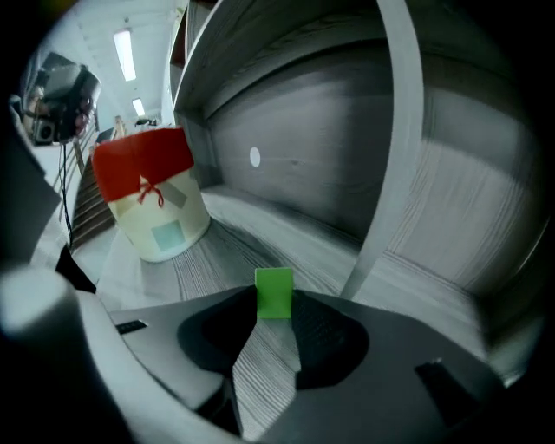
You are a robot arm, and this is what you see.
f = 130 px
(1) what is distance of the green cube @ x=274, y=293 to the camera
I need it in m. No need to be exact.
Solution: 0.11 m
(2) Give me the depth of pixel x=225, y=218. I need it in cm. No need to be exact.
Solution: 28 cm
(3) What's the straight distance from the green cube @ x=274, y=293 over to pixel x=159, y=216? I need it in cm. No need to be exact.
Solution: 19 cm
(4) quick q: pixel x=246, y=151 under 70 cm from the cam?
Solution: yes
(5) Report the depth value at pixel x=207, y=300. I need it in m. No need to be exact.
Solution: 0.07 m
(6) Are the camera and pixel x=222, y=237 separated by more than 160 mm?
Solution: yes
